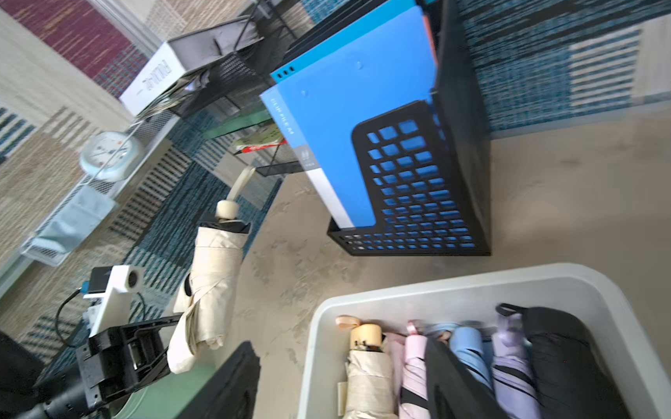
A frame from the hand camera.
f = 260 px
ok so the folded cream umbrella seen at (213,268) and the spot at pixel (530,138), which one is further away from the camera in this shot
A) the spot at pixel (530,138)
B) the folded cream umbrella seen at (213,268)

A

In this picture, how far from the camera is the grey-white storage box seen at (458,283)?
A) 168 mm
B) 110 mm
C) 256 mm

C

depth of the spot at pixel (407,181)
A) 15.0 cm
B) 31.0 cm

B

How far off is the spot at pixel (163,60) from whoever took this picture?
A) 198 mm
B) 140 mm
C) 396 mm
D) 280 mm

C

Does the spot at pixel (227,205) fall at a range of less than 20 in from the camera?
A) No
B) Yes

B

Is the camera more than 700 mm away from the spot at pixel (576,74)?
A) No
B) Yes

A

